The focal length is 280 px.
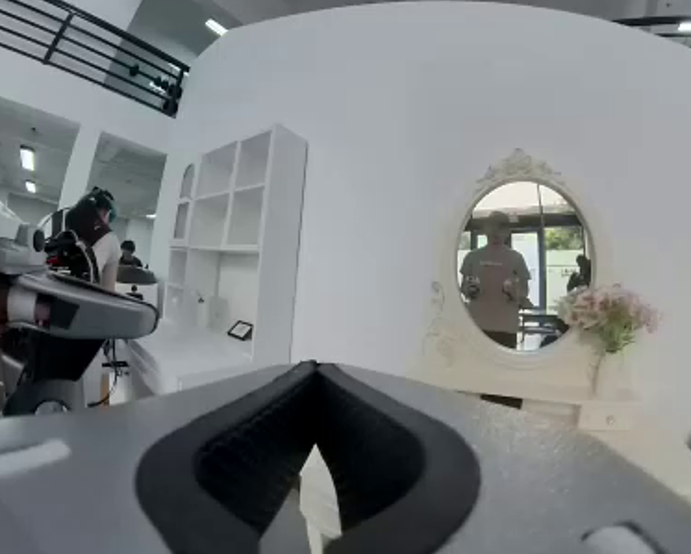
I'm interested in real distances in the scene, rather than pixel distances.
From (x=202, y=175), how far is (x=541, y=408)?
1.978m

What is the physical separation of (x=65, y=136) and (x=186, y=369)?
3.000 meters

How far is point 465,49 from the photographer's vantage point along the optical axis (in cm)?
91.3

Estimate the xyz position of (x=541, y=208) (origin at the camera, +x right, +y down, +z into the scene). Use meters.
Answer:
(0.653, -0.205, 0.819)

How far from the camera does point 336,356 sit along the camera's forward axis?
1.235m

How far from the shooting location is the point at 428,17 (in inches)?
39.25

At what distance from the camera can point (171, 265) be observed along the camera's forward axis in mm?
1659

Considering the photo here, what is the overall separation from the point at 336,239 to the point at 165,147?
2.707 m

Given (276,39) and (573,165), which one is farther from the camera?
(276,39)

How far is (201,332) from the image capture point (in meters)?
1.485

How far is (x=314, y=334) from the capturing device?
4.282 ft

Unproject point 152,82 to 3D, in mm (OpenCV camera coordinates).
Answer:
(-2369, -2350, 2457)

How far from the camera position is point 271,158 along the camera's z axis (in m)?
1.190

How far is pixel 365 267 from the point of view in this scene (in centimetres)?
116.7

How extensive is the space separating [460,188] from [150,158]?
11.185 ft

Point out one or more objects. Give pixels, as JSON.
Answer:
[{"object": "white table leg", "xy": [317, 508]}]

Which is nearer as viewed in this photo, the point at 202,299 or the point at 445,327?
the point at 445,327

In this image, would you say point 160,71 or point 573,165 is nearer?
point 573,165
